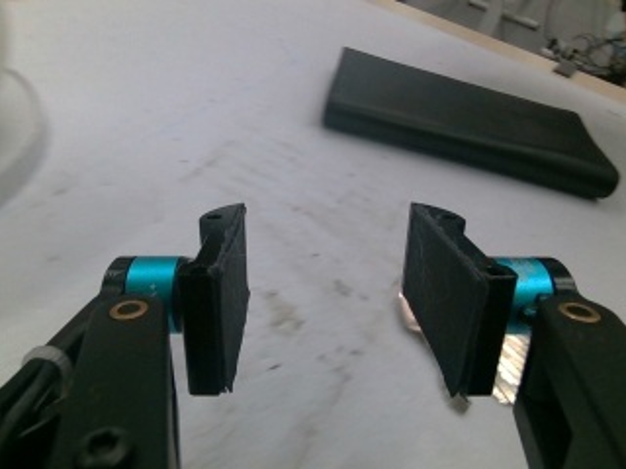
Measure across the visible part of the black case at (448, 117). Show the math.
True size ≈ 18.4 cm
Edge pixels: (333, 86), (608, 161)
Apparent size = √((608 − 333)² + (161 − 86)²) = 285 px
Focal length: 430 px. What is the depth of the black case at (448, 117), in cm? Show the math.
Depth = focal length × true size / apparent size = 430 × 18.4 / 285 = 27.8 cm
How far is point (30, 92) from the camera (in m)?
0.227
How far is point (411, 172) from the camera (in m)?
0.258
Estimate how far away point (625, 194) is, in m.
0.287
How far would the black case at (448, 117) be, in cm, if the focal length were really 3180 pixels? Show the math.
Depth = focal length × true size / apparent size = 3180 × 18.4 / 285 = 205.3 cm
